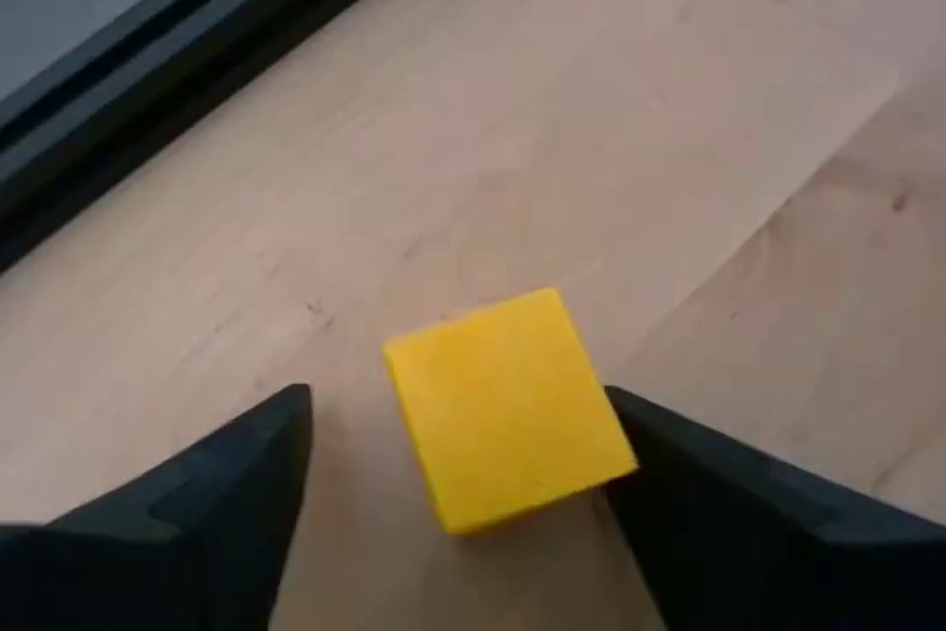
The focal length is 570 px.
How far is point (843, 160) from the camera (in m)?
0.122
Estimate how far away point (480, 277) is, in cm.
12.1
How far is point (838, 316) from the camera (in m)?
0.111
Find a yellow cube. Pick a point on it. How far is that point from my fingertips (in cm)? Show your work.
Where the fingertips would meet: pixel (451, 421), depth: about 11.0 cm
Yellow cube: pixel (521, 440), depth: about 8.1 cm
Forward = object depth - fingertip depth = 8.1 - 11.0 = -2.9 cm
Right of the fingertips: about 0.7 cm
Down from the fingertips: about -0.2 cm
Distance = sqrt(forward^2 + right^2 + down^2) = sqrt((-2.9)^2 + 0.7^2 + (-0.2)^2) = 3.0 cm
